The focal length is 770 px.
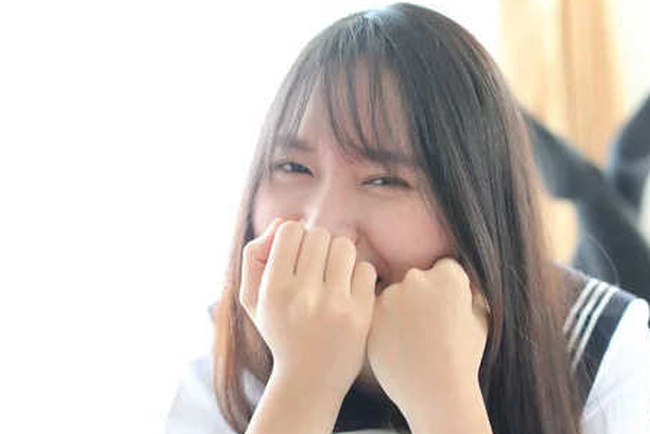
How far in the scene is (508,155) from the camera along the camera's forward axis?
72 centimetres

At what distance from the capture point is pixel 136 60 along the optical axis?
34.6 inches

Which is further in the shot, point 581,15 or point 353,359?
point 581,15

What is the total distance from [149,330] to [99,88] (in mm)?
277

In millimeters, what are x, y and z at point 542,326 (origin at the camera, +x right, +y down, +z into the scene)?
(210, 106, 743)

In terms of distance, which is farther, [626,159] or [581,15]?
[581,15]

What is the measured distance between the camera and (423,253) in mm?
674

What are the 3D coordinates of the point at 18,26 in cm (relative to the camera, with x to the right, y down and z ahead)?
(-32, -20, 80)

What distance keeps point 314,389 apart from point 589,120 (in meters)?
1.05

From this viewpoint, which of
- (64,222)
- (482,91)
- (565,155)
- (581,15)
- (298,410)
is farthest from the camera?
(581,15)

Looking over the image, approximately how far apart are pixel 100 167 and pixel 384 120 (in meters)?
0.36

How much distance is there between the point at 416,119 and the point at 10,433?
1.58 feet

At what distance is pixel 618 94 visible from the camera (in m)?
1.46

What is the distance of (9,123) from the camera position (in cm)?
79

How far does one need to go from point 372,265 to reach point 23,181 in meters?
0.39

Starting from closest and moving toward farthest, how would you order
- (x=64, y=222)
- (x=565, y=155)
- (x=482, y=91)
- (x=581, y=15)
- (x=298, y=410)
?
(x=298, y=410), (x=482, y=91), (x=64, y=222), (x=565, y=155), (x=581, y=15)

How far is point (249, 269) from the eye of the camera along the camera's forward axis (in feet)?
2.14

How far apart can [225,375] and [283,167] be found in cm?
23

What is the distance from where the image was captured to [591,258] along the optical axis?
1.15 metres

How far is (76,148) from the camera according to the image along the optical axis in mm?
837

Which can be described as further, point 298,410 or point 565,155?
point 565,155

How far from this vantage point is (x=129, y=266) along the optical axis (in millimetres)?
869

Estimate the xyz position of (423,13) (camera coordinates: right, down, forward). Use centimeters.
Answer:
(9, -19, 71)
